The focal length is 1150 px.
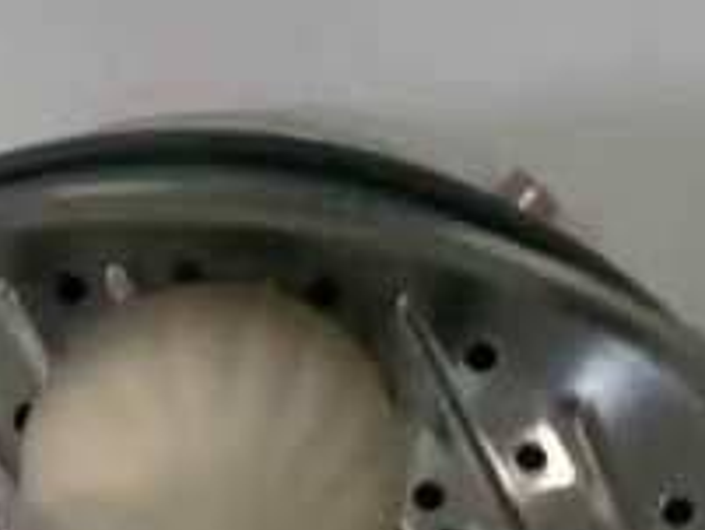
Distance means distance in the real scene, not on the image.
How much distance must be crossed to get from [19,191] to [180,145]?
0.084ft

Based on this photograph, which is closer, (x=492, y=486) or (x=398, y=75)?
(x=492, y=486)

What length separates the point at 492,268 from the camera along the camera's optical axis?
0.567ft

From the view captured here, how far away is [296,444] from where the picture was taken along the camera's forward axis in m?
0.230

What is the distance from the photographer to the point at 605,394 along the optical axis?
0.809ft

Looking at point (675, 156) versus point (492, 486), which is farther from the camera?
point (675, 156)

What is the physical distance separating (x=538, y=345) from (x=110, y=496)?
92 mm

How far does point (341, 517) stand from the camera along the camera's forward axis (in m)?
0.232

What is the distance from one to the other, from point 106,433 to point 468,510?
80mm

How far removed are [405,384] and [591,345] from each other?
38 mm

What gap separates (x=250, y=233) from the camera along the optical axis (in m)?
0.230

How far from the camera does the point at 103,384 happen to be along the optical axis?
22.9cm

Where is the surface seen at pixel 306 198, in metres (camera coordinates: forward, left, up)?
(0.169, 0.007, 0.010)

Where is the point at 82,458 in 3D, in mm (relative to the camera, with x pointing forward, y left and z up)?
(224, 54, -39)

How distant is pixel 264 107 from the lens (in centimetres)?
37.4

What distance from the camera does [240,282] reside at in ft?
0.778

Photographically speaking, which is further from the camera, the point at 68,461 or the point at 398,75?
the point at 398,75

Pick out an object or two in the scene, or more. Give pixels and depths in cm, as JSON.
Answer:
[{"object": "baozi", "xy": [208, 468], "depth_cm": 22.4}]
